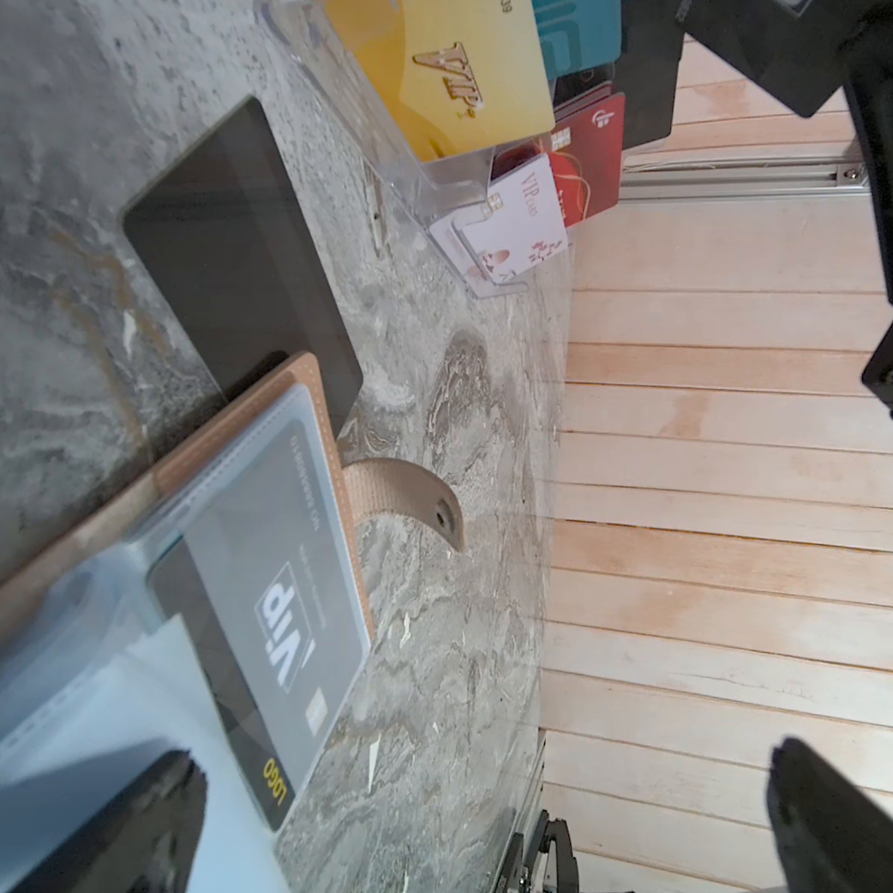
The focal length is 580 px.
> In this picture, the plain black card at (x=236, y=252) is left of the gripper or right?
left
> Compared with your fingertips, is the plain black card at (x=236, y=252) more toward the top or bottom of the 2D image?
top
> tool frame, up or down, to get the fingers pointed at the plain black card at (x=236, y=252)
up
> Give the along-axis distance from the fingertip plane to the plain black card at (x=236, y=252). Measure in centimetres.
7.7
